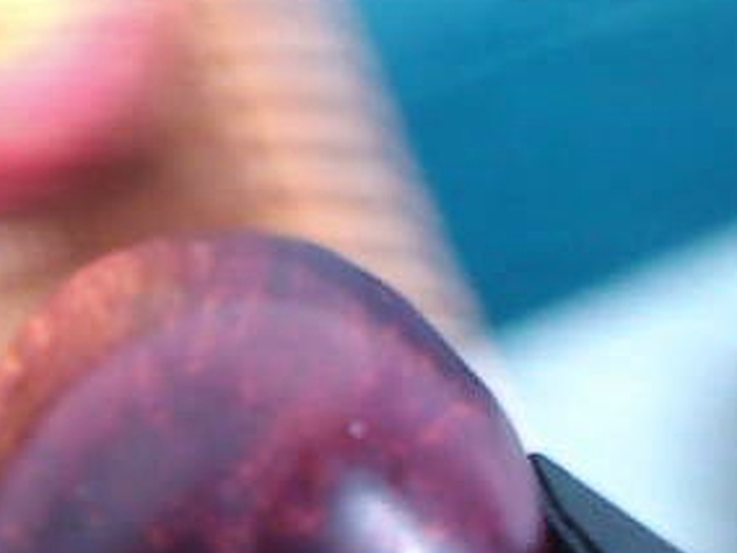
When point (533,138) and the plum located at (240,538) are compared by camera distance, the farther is point (533,138).
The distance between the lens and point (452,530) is 0.100 m.
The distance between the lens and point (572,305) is 0.299 m.
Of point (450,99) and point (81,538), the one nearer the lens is point (81,538).
